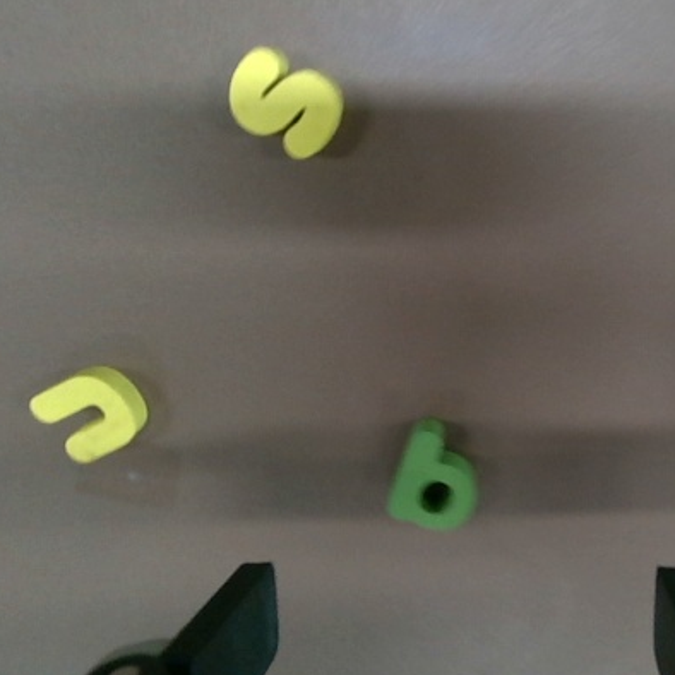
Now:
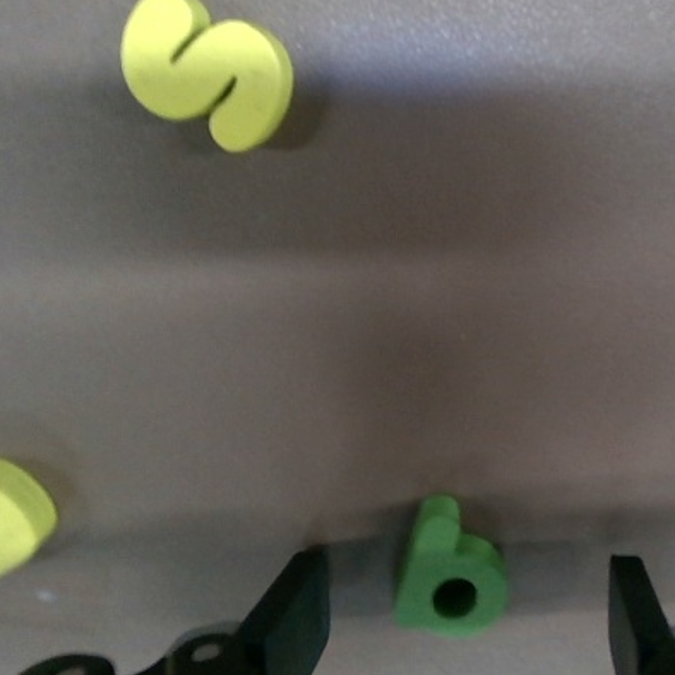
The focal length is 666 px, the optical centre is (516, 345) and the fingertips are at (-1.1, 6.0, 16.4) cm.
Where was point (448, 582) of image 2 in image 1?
[431, 485]
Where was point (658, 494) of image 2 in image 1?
[597, 432]
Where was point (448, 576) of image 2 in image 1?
[431, 480]
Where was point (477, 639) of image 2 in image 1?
[453, 535]
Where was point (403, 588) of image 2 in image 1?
[395, 487]
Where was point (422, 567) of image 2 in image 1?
[411, 472]
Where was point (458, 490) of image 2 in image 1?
[445, 416]
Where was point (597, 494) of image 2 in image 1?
[550, 428]
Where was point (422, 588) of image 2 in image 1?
[410, 488]
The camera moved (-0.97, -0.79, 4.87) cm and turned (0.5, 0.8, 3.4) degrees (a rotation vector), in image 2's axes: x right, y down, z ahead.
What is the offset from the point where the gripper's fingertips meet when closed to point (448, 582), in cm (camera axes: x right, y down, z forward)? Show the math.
Same point in image 1: (431, 485)
Lens distortion: small
With the camera's turn undone = (431, 485) rotated by (-0.5, -0.8, -3.4) degrees = (430, 496)
Disparity in y = 496 - 582 = -86 px
Pixels from centre = 496 - 345 = 151 px
Depth = (focal length × move down - pixels from centre × move ahead) / disparity = (666 × (-0.79) - 151 × 4.87) / (-86) = (-526.14 - 735.37) / (-86) = -1261.51 / (-86) = 14.7 cm
Right of the camera = (x - centre x) × depth / focal length = (448 - 516) × 14.7 / 666 = -1.5 cm
Down from the camera = (y - centre y) × depth / focal length = (582 - 345) × 14.7 / 666 = 5.2 cm
Offset = (right, down, depth) - fingertips = (-1.5, 5.2, 14.7) - (-1.1, 6.0, 16.4) = (-0.4, -0.8, -1.7) cm
If I closed now, would that point be between the fingertips? yes
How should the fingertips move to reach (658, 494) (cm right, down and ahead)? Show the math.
Same point in image 1: (597, 432)
Lens distortion: small
With the camera's turn undone = (597, 432) rotated by (-0.5, -0.8, -3.4) degrees = (593, 433)
Disparity in x = 593 - 658 = -65 px
Pixels from centre = 593 - 516 = 77 px
Depth = (focal length × move right - pixels from centre × move ahead) / disparity = (666 × (-0.97) - 77 × 4.87) / (-65) = (-646.02 - 374.99) / (-65) = -1021.01 / (-65) = 15.7 cm
Right of the camera = (x - centre x) × depth / focal length = (658 - 516) × 15.7 / 666 = 3.3 cm
Down from the camera = (y - centre y) × depth / focal length = (494 - 345) × 15.7 / 666 = 3.5 cm
Offset = (right, down, depth) - fingertips = (3.3, 3.5, 15.7) - (-1.1, 6.0, 16.4) = (4.4, -2.5, -0.7) cm
If I closed now, would that point be between the fingertips? no
